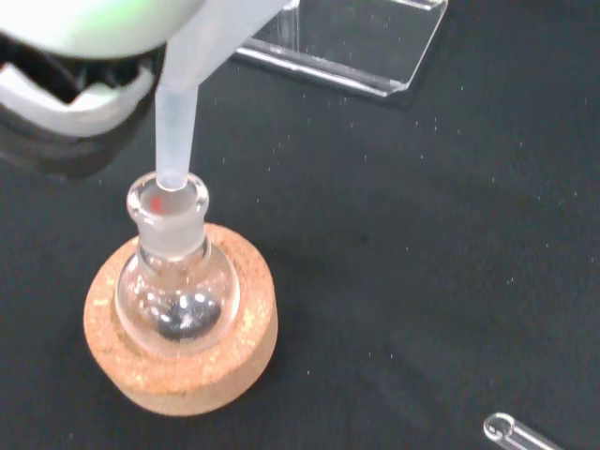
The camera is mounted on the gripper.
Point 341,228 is 0.0 cm above the table.
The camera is 24.8 cm above the table.
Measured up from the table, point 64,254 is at 0.0 cm.
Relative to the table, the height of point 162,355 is 3.0 cm.
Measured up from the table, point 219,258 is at 4.5 cm.
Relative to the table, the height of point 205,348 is 3.0 cm.
